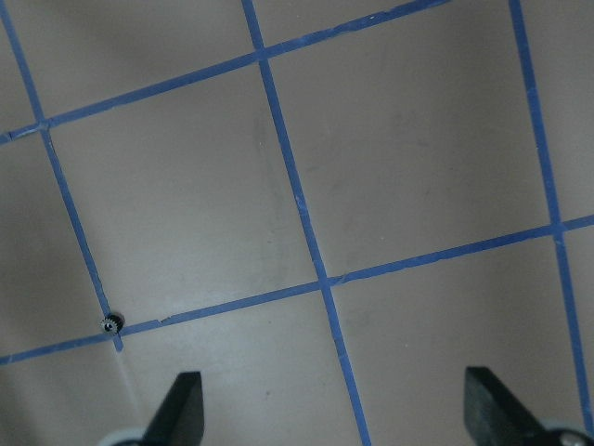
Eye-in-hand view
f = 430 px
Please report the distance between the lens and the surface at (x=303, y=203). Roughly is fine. 45 cm
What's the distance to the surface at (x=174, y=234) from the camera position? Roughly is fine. 46 cm
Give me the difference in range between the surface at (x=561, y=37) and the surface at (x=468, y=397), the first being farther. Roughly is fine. 25 cm
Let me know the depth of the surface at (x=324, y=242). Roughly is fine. 45 cm
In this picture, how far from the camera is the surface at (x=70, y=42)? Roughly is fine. 44 cm
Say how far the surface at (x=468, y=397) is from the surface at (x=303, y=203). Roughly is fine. 32 cm
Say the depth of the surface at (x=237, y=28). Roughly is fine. 42 cm
